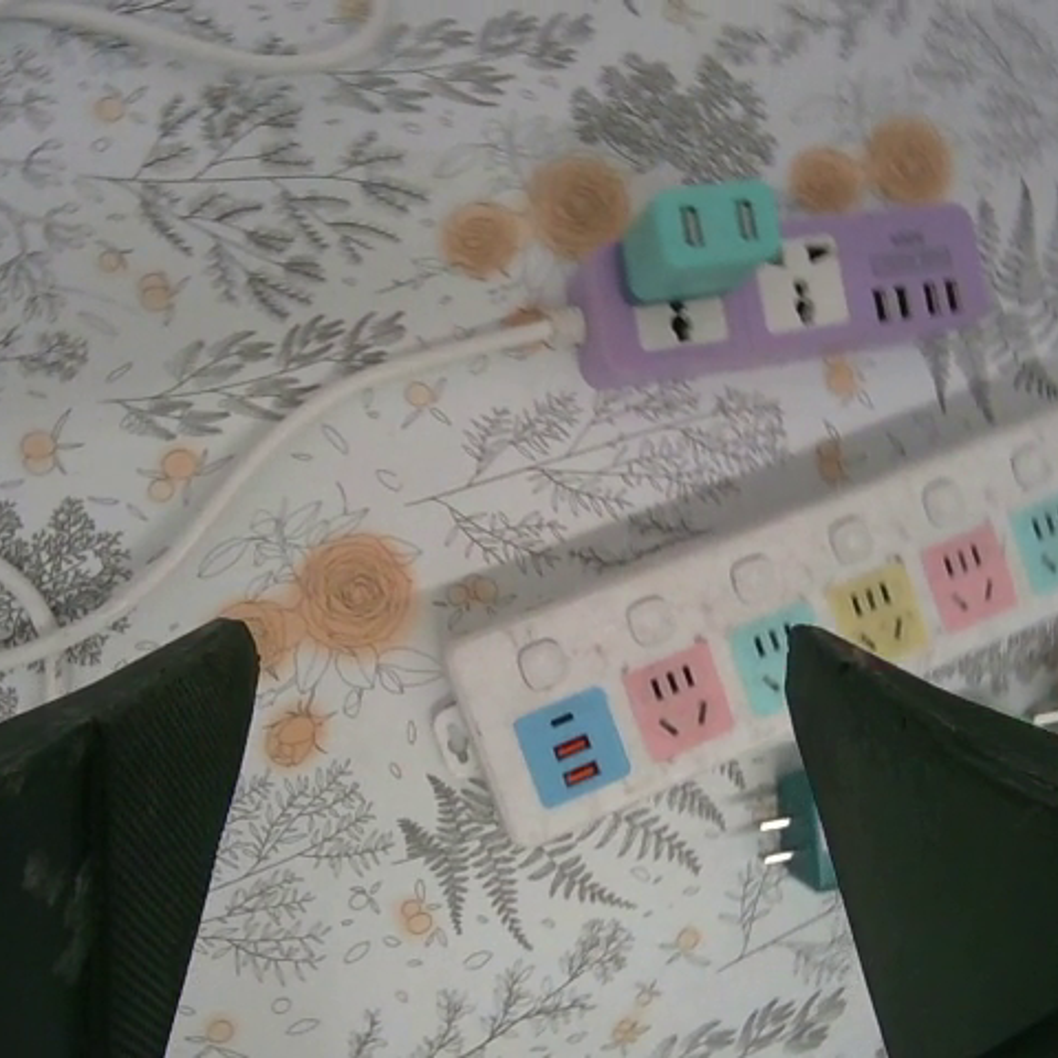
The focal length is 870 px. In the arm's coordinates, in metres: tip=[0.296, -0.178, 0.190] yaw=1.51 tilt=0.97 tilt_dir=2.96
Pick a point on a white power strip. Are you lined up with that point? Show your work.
White power strip: at (613, 693)
Where the gripper would land if it went straight down: (437, 620)
Gap right in the picture ≈ 0.060 m
Gap up in the picture ≈ -0.024 m
Picture right, in the arm's axes = (cos(yaw), sin(yaw)) = (cos(1.51), sin(1.51)) = (0.061, 0.998)
Picture up, in the arm's axes = (-sin(yaw), cos(yaw)) = (-0.998, 0.061)
Move = gap right × picture right + gap up × picture up = 0.060 × (0.061, 0.998) + (-0.024) × (-0.998, 0.061) = (0.028, 0.058) m
New position = tip + move = (0.296, -0.178) + (0.028, 0.058) = (0.324, -0.120) m
Distance to move = √(0.028² + 0.058²) = 0.064 m
Lined up (within 0.02 m)? 0.064 ≥ 0.02, so no
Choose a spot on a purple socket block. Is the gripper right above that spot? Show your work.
Purple socket block: at (882, 276)
Where the gripper would land if it went straight down: (437, 620)
Gap right in the picture ≈ 0.165 m
Gap up in the picture ≈ 0.131 m
Picture right, in the arm's axes = (cos(yaw), sin(yaw)) = (cos(1.51), sin(1.51)) = (0.061, 0.998)
Picture up, in the arm's axes = (-sin(yaw), cos(yaw)) = (-0.998, 0.061)
Move = gap right × picture right + gap up × picture up = 0.165 × (0.061, 0.998) + 0.131 × (-0.998, 0.061) = (-0.121, 0.173) m
New position = tip + move = (0.296, -0.178) + (-0.121, 0.173) = (0.175, -0.005) m
Distance to move = √((-0.121)² + 0.173²) = 0.211 m
Lined up (within 0.02 m)? 0.211 ≥ 0.02, so no
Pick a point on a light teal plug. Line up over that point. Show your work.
Light teal plug: at (697, 243)
Where the gripper would land if it went straight down: (437, 620)
Gap right in the picture ≈ 0.072 m
Gap up in the picture ≈ 0.118 m
Picture right, in the arm's axes = (cos(yaw), sin(yaw)) = (cos(1.51), sin(1.51)) = (0.061, 0.998)
Picture up, in the arm's axes = (-sin(yaw), cos(yaw)) = (-0.998, 0.061)
Move = gap right × picture right + gap up × picture up = 0.072 × (0.061, 0.998) + 0.118 × (-0.998, 0.061) = (-0.113, 0.079) m
New position = tip + move = (0.296, -0.178) + (-0.113, 0.079) = (0.183, -0.099) m
Distance to move = √((-0.113)² + 0.079²) = 0.138 m
Lined up before the move (within 0.02 m)? 0.138 ≥ 0.02, so no
